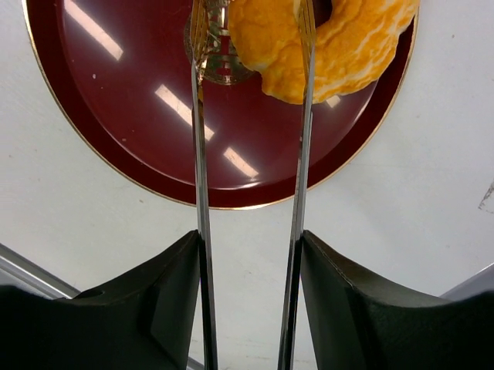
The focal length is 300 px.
If this photo were flipped top to bottom, which half would the doughnut at (x=357, y=42) appear in, right or left?
right
To push the doughnut at (x=357, y=42) away from the gripper, which side of it should your hand go on, right or left, as seen from the camera?
left
To push the red plate at (x=113, y=61) off the nearer of the photo's left and right edges, which side of it do I poke, right or left?
right
